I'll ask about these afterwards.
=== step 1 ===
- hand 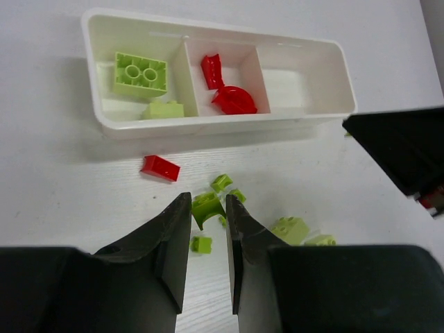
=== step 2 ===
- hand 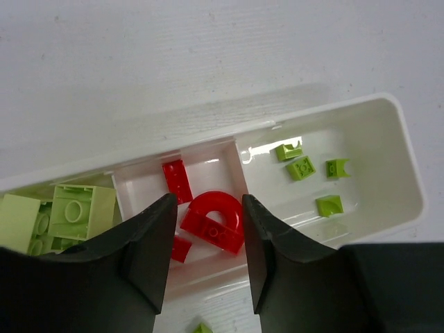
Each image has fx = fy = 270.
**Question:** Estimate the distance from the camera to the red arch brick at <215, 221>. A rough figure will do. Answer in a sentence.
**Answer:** From where the picture was taken, the red arch brick at <215, 221> is about 21cm away.

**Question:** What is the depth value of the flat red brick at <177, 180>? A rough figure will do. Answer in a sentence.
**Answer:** The z-distance from the camera to the flat red brick at <177, 180> is 21cm.

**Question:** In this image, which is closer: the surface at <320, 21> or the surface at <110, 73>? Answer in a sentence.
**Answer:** Comparing how far the surface at <320, 21> and the surface at <110, 73> are from the camera, the nearer is the surface at <110, 73>.

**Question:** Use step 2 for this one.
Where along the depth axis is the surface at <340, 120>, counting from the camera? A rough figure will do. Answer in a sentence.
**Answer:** The picture puts the surface at <340, 120> at a depth of 23cm.

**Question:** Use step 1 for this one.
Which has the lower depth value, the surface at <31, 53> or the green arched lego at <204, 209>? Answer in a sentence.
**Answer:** Of the surface at <31, 53> and the green arched lego at <204, 209>, the lower depth value goes to the green arched lego at <204, 209>.

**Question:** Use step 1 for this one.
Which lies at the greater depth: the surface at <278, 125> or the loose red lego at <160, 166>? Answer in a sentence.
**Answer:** As for the surface at <278, 125> and the loose red lego at <160, 166>, the farther away is the surface at <278, 125>.

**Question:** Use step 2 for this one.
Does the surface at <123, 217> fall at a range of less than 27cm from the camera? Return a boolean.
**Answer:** true

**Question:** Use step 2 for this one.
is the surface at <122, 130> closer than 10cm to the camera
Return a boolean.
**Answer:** false

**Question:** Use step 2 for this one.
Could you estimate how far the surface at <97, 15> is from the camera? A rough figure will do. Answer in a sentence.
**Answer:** The surface at <97, 15> sits 22cm from the camera.

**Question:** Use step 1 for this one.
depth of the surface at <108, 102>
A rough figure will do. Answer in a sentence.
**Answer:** The distance from the camera to the surface at <108, 102> is 26cm.

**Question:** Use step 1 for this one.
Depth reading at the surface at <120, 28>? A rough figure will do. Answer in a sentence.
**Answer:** The distance between the lens and the surface at <120, 28> is 22cm.

